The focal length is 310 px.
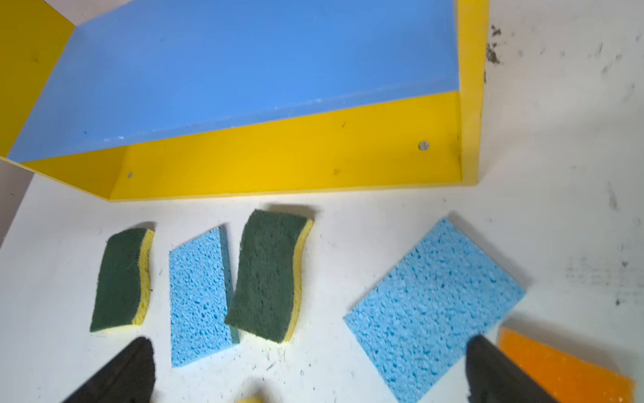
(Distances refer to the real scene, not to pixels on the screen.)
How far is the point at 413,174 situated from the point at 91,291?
0.452 m

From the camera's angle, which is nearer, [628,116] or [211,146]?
[628,116]

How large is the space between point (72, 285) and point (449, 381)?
50.4 cm

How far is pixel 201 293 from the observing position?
0.343 meters

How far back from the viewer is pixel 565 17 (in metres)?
0.301

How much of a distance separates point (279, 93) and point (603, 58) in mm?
289

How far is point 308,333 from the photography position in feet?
0.983

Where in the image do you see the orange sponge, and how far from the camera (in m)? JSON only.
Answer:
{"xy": [575, 381], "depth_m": 0.206}

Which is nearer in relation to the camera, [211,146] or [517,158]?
[517,158]

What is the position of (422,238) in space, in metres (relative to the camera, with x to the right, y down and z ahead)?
(0.090, 0.029, 0.288)

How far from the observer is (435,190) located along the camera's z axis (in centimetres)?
29.7

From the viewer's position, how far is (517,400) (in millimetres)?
78

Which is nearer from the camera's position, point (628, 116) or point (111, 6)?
point (628, 116)

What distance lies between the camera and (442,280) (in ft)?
0.852

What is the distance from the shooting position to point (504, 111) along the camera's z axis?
0.295 meters

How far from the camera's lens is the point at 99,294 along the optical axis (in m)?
0.389

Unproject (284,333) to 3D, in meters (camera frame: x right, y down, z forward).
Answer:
(-0.034, 0.109, 0.287)

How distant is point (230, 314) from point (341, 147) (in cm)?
19.3
